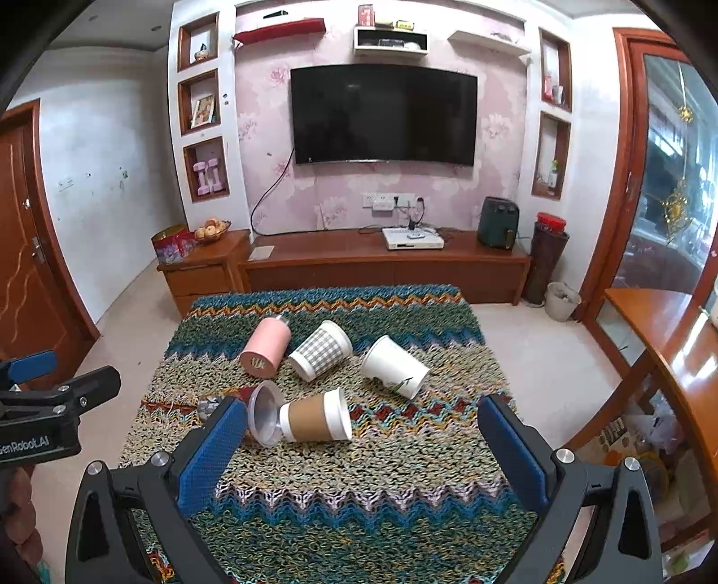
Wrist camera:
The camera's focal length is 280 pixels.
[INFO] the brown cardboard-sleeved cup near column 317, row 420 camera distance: 32.1 centimetres
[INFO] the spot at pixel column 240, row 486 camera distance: 29.1 centimetres
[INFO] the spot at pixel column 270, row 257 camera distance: 145.5 centimetres
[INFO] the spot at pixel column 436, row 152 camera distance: 139.1 centimetres
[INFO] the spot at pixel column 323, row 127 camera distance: 128.1 centimetres
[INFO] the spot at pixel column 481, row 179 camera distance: 153.0 centimetres
